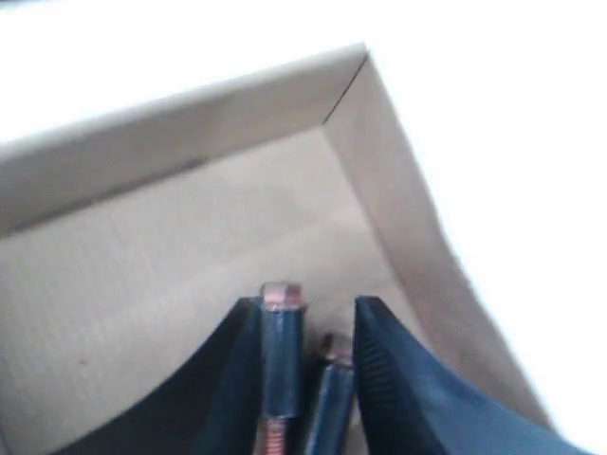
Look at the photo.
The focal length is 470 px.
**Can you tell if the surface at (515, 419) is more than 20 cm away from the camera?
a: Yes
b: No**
b

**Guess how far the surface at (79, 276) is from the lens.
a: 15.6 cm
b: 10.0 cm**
a

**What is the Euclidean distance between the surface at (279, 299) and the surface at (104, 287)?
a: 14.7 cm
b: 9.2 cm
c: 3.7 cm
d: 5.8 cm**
d

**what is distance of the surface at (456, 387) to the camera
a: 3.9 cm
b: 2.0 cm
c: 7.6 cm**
c

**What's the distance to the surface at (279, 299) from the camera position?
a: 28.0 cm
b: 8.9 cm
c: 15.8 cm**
c

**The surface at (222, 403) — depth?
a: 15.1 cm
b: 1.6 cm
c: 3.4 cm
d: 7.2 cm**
d

